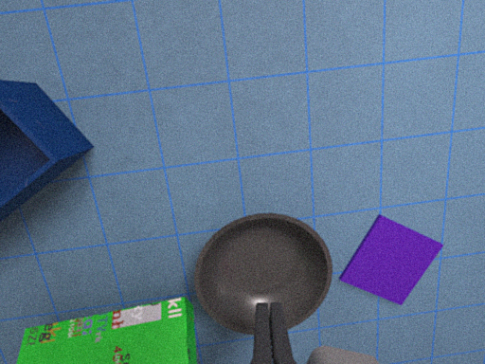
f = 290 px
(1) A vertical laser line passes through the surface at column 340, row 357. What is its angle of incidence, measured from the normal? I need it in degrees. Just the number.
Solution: 90
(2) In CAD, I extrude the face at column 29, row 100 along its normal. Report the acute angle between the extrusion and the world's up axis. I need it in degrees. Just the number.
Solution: 90
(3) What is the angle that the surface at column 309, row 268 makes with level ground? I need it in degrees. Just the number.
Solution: 48
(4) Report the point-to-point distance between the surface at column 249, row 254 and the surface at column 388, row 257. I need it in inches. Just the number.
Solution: 3.7
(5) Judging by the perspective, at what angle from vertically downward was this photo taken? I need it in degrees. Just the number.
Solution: 16
